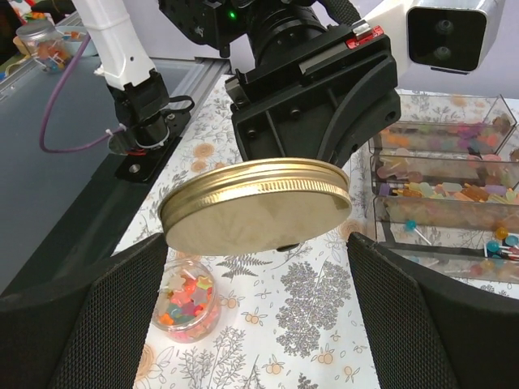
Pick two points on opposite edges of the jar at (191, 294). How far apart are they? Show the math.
Actual size: about 9.3 cm
Edge pixels: (178, 341), (200, 263)
Size in the image = sqrt((200 - 178)^2 + (341 - 263)^2) = 81 px
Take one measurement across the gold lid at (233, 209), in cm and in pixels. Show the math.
Actual size: about 7.3 cm
Edge pixels: (161, 221), (347, 191)
Size in the image = sqrt((347 - 161)^2 + (221 - 191)^2) = 188 px
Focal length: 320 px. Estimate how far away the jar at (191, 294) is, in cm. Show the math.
Depth = focal length * actual size / size in the image = 320 * 9.3 / 81 = 36.7 cm
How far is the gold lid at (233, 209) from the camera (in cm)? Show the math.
Depth = focal length * actual size / size in the image = 320 * 7.3 / 188 = 12.4 cm
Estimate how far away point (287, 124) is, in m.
0.20
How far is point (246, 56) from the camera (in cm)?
76.3
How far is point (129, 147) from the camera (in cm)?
60.1
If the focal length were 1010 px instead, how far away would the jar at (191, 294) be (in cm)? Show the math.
Depth = focal length * actual size / size in the image = 1010 * 9.3 / 81 = 116.0 cm
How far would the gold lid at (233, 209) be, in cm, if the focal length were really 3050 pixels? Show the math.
Depth = focal length * actual size / size in the image = 3050 * 7.3 / 188 = 118.4 cm
